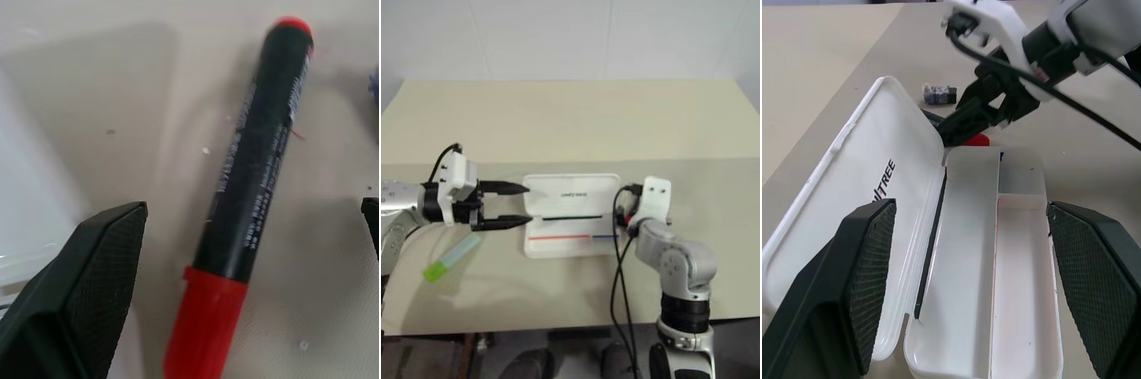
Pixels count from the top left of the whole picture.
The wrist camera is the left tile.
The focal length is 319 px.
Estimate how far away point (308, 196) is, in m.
0.107
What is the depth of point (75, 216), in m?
0.098
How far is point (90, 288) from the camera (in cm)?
6.3
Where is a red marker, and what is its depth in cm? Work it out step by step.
Position in the image: (255, 170)
Opposite edges: (215, 194), (268, 208)
Apparent size = √((268 - 215)² + (208 - 194)²) = 55 px
Physical size ≈ 1.7 cm
Distance from the camera = focal length · physical size / apparent size = 319 · 1.7 / 55 = 9.9 cm
